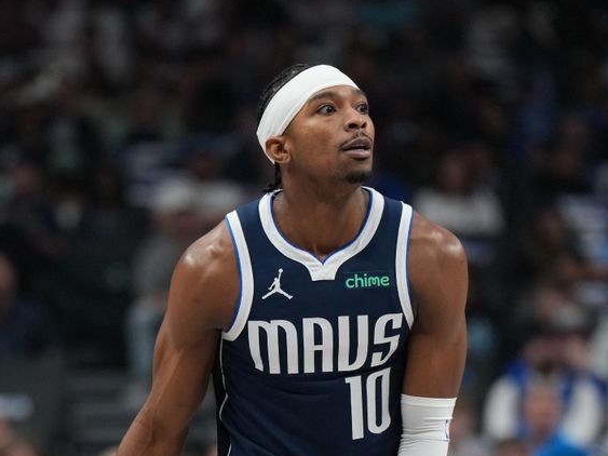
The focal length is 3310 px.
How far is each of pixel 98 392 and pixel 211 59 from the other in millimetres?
6334

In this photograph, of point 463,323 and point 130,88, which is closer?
point 463,323

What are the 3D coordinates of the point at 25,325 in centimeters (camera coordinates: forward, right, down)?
(2278, -192, 67)

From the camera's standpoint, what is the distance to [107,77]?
28343 mm

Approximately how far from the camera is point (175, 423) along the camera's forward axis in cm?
971

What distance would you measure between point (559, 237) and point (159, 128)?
5.22 meters

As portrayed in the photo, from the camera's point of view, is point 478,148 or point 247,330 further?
point 478,148

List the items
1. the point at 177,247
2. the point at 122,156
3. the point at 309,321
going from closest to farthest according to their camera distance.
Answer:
the point at 309,321, the point at 177,247, the point at 122,156

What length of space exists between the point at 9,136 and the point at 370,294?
17370 millimetres

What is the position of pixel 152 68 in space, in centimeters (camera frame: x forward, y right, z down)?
(2869, -131, -138)

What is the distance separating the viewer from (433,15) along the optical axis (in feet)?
97.7

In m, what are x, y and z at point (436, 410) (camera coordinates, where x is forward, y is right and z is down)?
(9.58, 0.38, 0.53)

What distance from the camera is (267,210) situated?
976cm

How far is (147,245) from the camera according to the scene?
2300 cm

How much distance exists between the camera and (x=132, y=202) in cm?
2557

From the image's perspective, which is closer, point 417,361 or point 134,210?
point 417,361

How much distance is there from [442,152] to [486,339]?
3.48m

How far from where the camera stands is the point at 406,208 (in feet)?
32.2

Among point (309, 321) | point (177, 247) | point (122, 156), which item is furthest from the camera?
point (122, 156)

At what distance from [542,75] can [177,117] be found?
3.57m

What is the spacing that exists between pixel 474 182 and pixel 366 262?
49.4ft

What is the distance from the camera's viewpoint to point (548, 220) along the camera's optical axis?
2309 cm

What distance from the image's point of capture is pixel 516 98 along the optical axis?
28170mm
